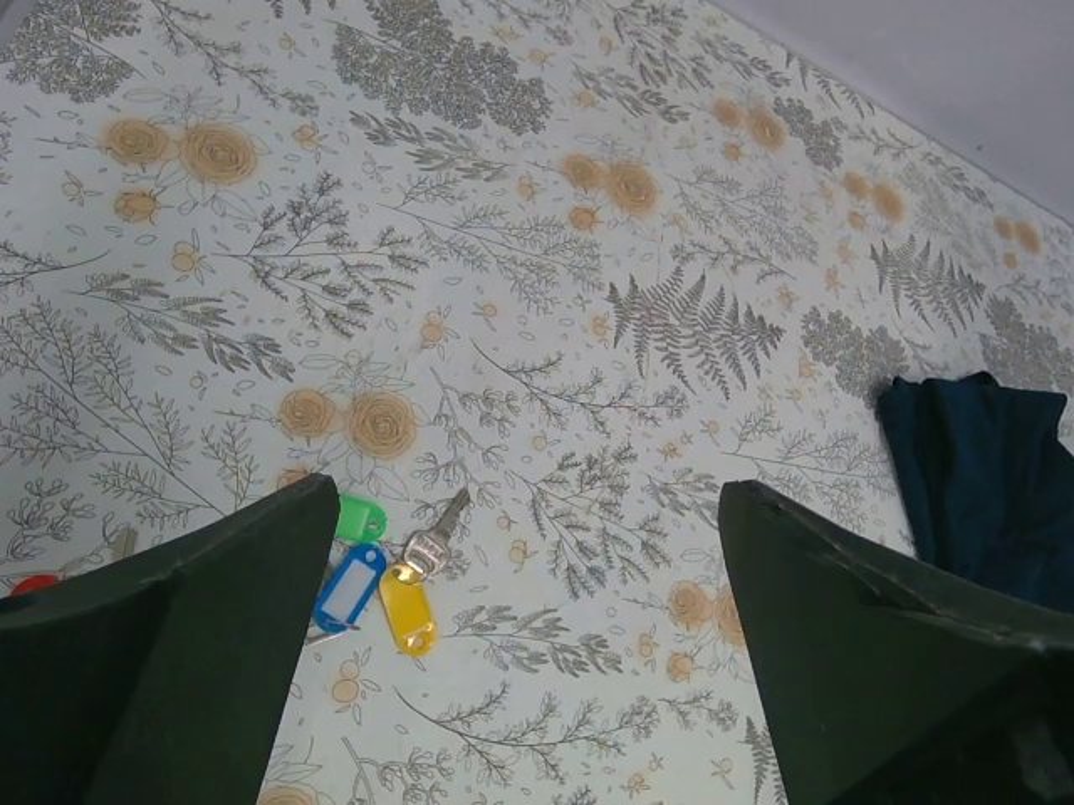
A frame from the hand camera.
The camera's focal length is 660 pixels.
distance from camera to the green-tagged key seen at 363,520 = 34.8 cm
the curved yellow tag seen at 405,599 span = 4.9 cm
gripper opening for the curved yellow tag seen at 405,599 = 2.1 cm
